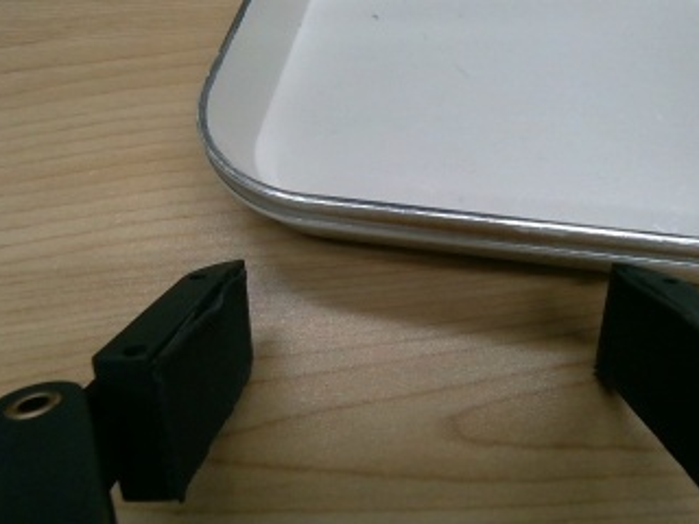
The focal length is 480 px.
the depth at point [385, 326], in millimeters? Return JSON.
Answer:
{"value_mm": 108}
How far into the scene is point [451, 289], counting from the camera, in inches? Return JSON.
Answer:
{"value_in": 4}
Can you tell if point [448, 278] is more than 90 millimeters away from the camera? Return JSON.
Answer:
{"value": true}
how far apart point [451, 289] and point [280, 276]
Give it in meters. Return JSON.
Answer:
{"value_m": 0.04}
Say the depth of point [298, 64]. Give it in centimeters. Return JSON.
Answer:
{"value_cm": 14}
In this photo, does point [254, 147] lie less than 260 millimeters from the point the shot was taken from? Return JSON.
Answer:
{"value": true}
